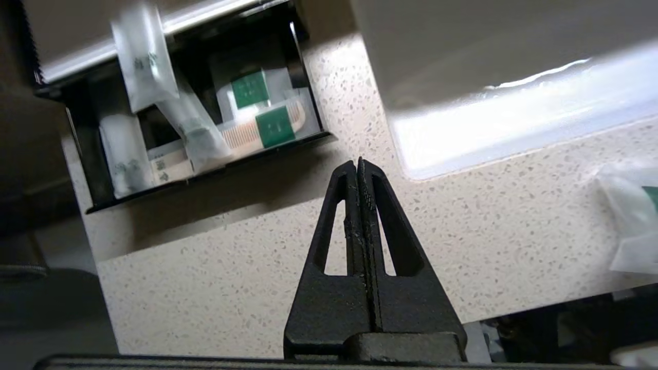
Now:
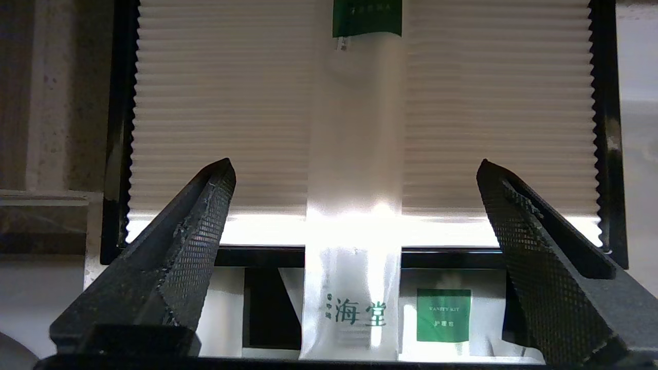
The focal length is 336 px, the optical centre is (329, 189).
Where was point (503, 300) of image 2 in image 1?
[285, 68]
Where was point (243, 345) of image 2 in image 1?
[147, 147]
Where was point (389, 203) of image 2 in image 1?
[148, 5]
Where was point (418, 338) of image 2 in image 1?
[238, 106]
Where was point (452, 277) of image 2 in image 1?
[248, 63]
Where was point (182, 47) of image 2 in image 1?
out of view
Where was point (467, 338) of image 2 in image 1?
[267, 96]
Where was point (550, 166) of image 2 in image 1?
out of view
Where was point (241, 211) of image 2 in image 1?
[88, 43]
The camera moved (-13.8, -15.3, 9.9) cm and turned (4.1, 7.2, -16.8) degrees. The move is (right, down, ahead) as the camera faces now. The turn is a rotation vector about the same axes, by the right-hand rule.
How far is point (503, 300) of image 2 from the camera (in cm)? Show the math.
Match in image 1: (285, 68)
Lens distortion: small
Corrected for the turn = (285, 68) rotated by (-4.1, -7.2, 16.8) degrees = (277, 79)
Disparity in x = 277 - 503 = -226 px
Pixels from centre = 277 - 329 = -52 px
Depth = (focal length * move right - pixels from centre * move ahead) / disparity = (336 * (-13.8) - (-52) * 9.9) / (-226) = (-4636.8 - (-514.8)) / (-226) = -4122 / (-226) = 18.2 cm
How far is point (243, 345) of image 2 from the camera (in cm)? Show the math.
Match in image 1: (147, 147)
Lens distortion: small
Corrected for the turn = (147, 147) rotated by (-4.1, -7.2, 16.8) degrees = (110, 108)
Disparity in y = 108 - 345 = -237 px
Pixels from centre = 108 - 189 = -81 px
Depth = (focal length * move down - pixels from centre * move ahead) / disparity = (336 * (-15.3) - (-81) * 9.9) / (-237) = (-5140.8 - (-801.9)) / (-237) = -4338.9 / (-237) = 18.3 cm
